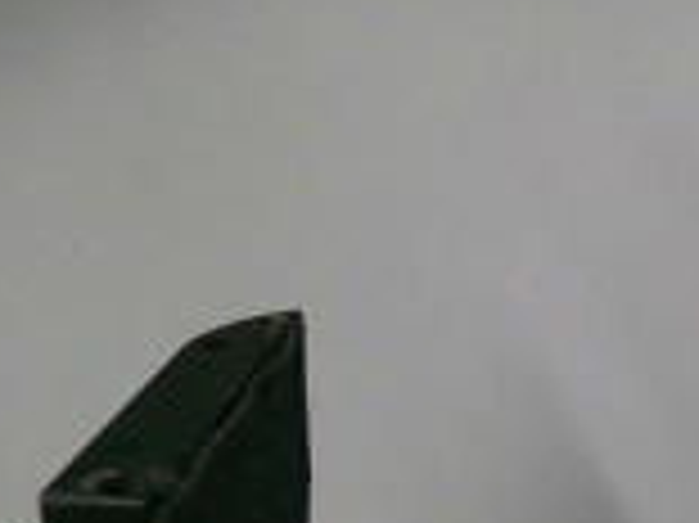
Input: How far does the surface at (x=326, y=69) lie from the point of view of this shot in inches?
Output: Around 10.7 in
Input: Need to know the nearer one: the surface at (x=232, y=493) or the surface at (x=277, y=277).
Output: The surface at (x=232, y=493)
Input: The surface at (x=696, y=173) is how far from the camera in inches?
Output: Around 8.2 in
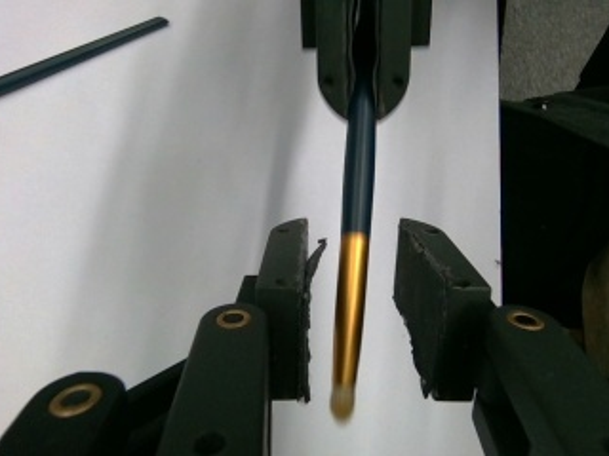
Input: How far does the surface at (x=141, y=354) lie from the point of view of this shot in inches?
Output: Around 7.4 in
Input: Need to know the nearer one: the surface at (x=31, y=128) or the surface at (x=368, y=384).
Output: The surface at (x=368, y=384)
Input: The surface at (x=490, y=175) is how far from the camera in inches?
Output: Around 8.1 in
